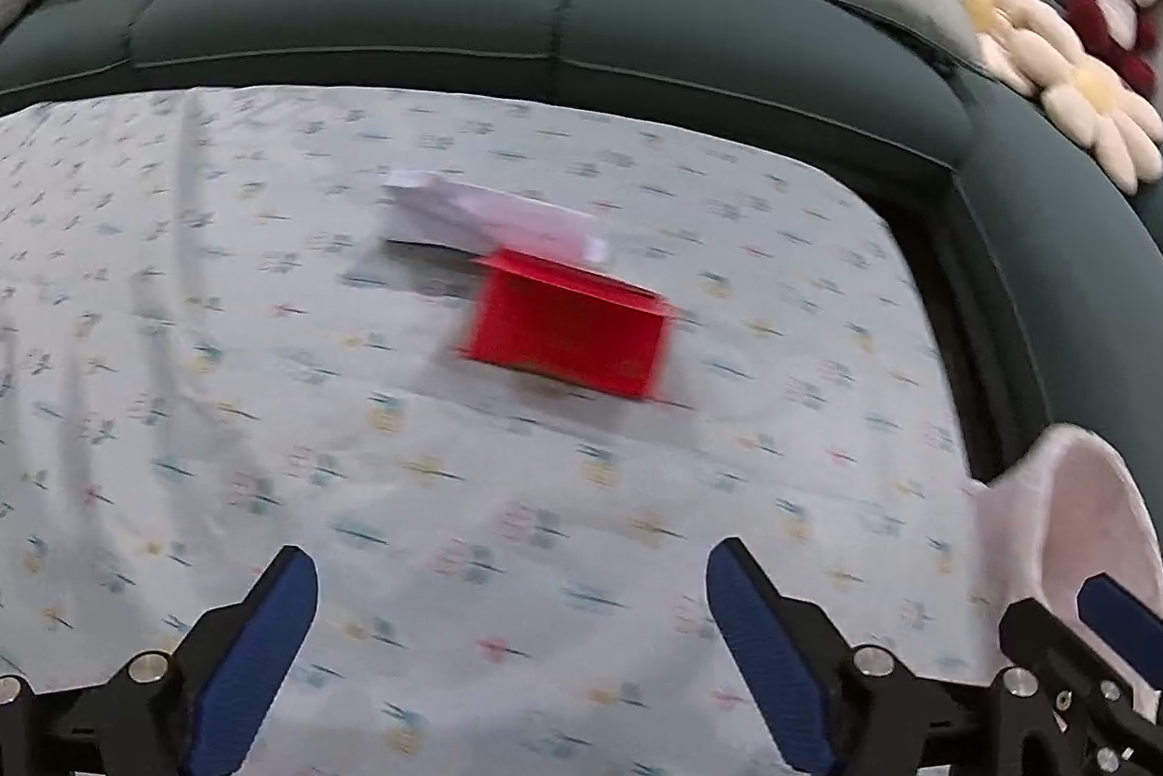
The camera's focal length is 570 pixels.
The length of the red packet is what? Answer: 9.1 cm
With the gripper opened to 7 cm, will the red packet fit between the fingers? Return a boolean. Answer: True
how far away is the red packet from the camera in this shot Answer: 26.8 cm
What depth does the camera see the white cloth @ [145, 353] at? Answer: 25.9 cm
